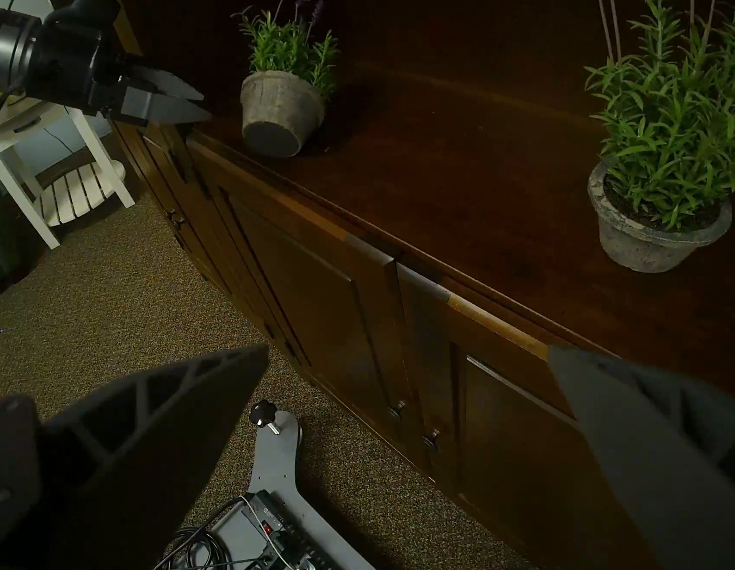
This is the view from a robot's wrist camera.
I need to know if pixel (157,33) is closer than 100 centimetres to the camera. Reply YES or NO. YES.
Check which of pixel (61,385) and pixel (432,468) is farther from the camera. Pixel (61,385) lies farther out.
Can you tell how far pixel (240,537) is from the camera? It's about 84.0 centimetres away.
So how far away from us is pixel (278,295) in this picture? 75.2 centimetres.
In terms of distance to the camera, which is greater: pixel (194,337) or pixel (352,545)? Pixel (194,337) is the more distant one.
